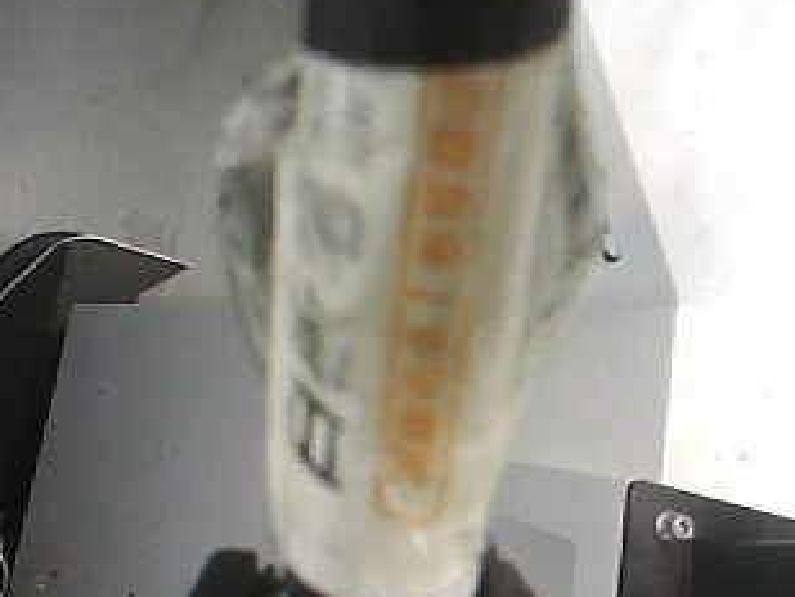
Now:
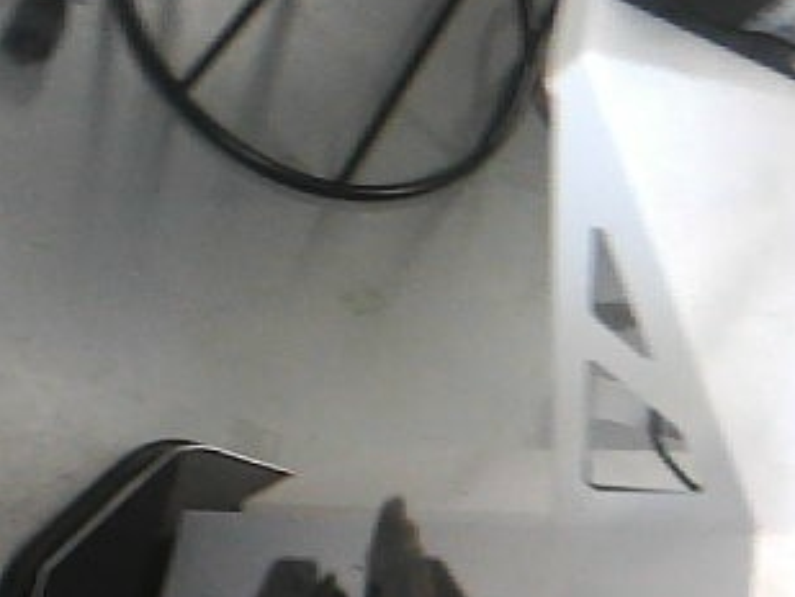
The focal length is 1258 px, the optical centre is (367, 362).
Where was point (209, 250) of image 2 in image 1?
[94, 25]
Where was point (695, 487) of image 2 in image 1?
[612, 258]
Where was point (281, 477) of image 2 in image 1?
[178, 269]
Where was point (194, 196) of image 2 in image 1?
out of view
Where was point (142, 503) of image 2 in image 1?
[29, 296]
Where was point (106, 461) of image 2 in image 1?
out of view
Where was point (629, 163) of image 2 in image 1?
out of view
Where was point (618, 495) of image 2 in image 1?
hidden
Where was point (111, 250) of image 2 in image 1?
out of view
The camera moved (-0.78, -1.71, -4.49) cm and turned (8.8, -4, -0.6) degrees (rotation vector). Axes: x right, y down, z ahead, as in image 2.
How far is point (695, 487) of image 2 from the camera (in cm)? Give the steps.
In image 1: (612, 258)
Lens distortion: small
Corrected for the turn = (612, 258) rotated by (-8.8, 4, 0.6) degrees = (705, 455)
Disparity in y = 455 - 487 = -32 px
Pixels from centre = 455 - 362 = 93 px
Depth = (focal length * move down - pixels from centre * move ahead) / disparity = (1258 * (-1.71) - 93 * (-4.49)) / (-32) = (-2151.18 - (-417.57)) / (-32) = -1733.61 / (-32) = 54.2 cm
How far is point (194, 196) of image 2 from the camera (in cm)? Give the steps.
In image 1: out of view, so can't triangulate
Estimated depth ~ 118.6 cm
